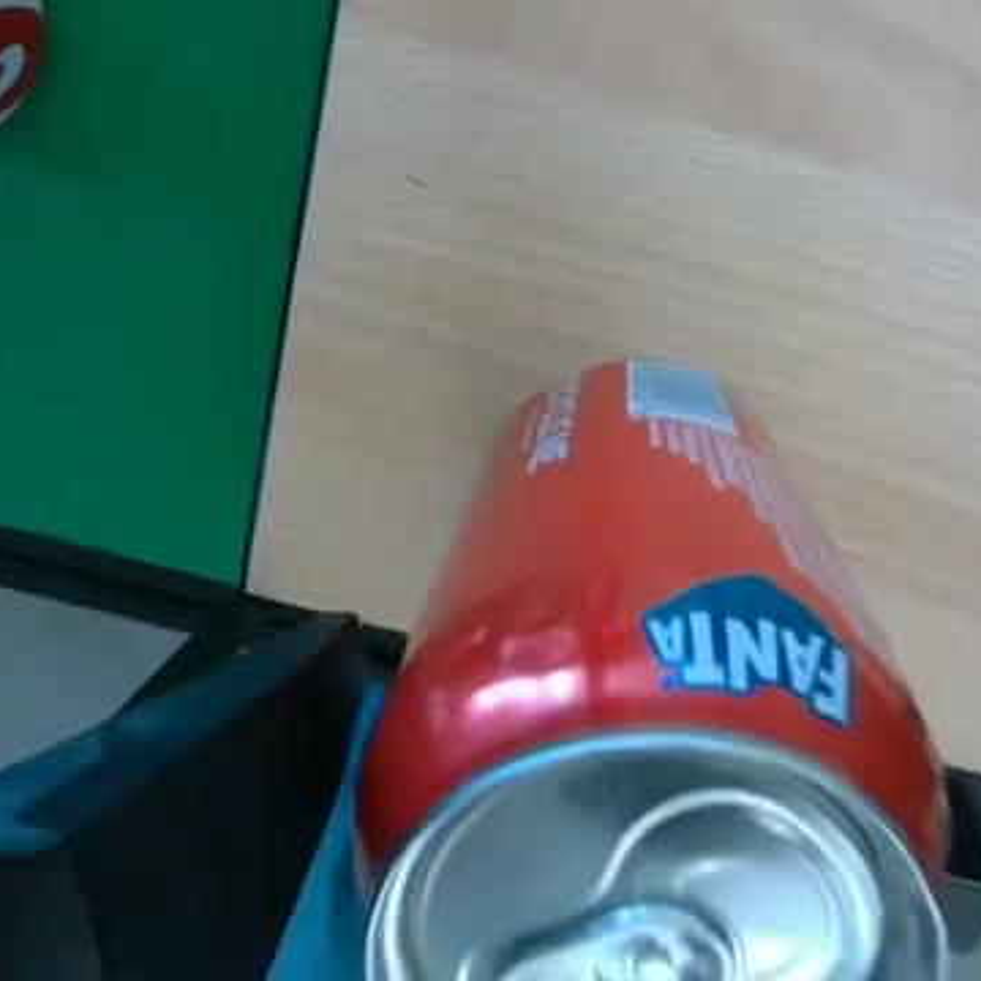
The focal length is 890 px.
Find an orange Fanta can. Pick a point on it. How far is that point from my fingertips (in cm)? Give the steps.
Where the fingertips would meet: pixel (691, 654), depth ~ 11.0 cm
Orange Fanta can: pixel (644, 723), depth ~ 8.3 cm
Forward = object depth - fingertip depth = 8.3 - 11.0 = -2.7 cm
Right of the fingertips ~ -0.7 cm
Down from the fingertips ~ 0.2 cm
Distance = sqrt(forward**2 + right**2 + down**2) = sqrt((-2.7)**2 + (-0.7)**2 + 0.2**2) = 2.8 cm
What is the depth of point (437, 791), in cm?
8.7
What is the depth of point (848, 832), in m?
0.084
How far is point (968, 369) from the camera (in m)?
0.191
